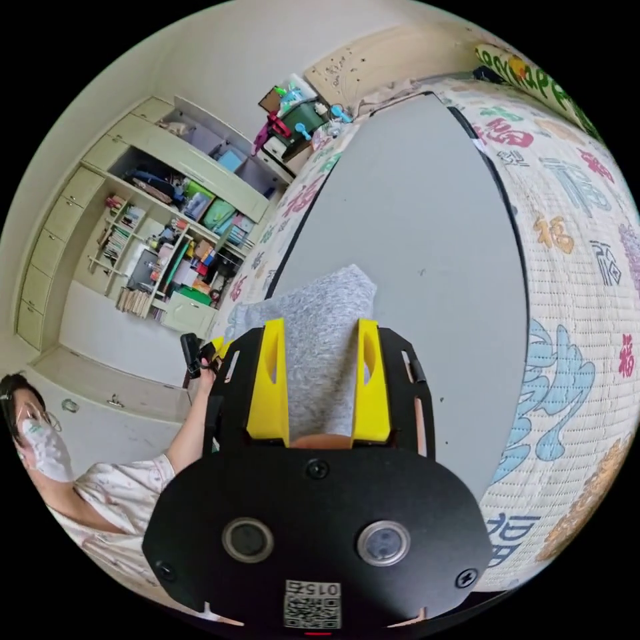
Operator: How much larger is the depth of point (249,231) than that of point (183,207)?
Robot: Approximately 0.77 m
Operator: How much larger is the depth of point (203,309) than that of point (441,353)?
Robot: Approximately 2.57 m
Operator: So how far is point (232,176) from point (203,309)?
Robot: Approximately 2.25 m
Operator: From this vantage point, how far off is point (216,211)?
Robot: Approximately 2.43 m
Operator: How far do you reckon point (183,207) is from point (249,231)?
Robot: Approximately 1.22 m
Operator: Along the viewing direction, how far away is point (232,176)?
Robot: Approximately 2.28 m
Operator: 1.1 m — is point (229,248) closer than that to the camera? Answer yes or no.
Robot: No
